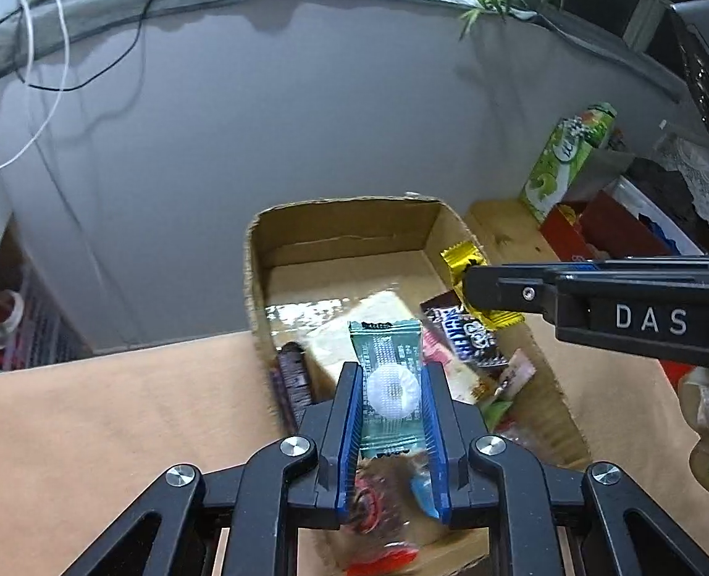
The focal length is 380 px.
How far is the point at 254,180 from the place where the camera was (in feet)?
2.00

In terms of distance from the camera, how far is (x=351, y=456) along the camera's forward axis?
81mm

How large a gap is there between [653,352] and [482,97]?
0.66 metres

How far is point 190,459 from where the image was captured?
0.21 metres

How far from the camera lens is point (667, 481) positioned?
222 millimetres

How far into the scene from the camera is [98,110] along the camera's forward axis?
1.354 feet

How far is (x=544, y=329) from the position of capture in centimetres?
31.6

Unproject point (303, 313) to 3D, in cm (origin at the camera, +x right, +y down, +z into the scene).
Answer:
(-3.9, 1.9, 28.6)

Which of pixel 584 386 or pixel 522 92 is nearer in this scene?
pixel 584 386

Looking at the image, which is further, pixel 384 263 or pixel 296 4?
pixel 296 4

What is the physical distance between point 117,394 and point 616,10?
209.0 cm

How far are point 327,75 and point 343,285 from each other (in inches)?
14.37

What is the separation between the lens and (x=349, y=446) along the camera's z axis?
82 mm

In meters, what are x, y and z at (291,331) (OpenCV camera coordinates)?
(-0.047, 0.032, 0.275)

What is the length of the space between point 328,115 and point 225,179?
203mm

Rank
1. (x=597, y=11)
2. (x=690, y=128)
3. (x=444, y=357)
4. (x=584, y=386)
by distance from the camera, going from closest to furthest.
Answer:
1. (x=444, y=357)
2. (x=584, y=386)
3. (x=690, y=128)
4. (x=597, y=11)

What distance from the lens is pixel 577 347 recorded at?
0.31 metres

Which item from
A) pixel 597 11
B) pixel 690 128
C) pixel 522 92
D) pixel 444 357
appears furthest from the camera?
pixel 597 11

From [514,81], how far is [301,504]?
0.72 meters

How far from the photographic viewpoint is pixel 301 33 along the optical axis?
1.410 feet

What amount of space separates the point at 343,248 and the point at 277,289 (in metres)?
0.07

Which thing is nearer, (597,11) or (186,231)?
(186,231)

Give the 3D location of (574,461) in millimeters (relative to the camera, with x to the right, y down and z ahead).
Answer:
(136, 112, 190)
